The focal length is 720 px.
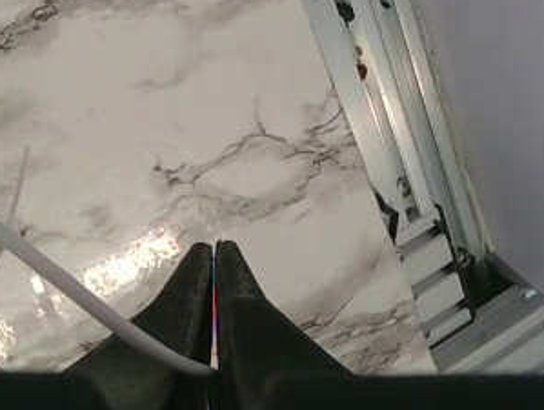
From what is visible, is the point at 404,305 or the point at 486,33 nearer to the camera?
the point at 486,33

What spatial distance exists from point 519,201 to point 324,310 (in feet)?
0.464

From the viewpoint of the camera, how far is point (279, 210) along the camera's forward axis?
0.357m

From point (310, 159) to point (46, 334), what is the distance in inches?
5.92

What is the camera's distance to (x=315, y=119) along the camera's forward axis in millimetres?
347

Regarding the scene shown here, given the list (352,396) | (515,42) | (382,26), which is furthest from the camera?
(382,26)

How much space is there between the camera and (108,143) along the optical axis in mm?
309

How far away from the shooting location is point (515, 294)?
1.600 ft

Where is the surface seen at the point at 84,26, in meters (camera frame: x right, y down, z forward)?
(-0.078, -0.074, 0.288)

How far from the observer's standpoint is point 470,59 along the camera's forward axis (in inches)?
15.64

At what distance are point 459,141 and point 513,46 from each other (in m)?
0.102

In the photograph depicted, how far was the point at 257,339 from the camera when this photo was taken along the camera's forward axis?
9.2 cm

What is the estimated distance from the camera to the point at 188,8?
0.303 m

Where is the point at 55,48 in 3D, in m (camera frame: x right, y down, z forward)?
(-0.089, -0.065, 0.287)

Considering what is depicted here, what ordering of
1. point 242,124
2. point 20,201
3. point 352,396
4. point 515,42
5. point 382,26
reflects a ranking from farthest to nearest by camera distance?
point 382,26, point 515,42, point 242,124, point 20,201, point 352,396

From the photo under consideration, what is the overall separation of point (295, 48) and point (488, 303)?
24.5 cm

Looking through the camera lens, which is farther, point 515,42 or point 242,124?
point 515,42

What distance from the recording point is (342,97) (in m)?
0.365

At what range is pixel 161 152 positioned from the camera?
1.052ft

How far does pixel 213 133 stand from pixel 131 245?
0.064 m

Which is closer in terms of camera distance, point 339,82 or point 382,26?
point 339,82

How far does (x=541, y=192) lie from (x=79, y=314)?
261mm

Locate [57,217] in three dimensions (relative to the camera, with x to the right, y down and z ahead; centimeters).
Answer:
(-9.5, 0.5, 31.2)
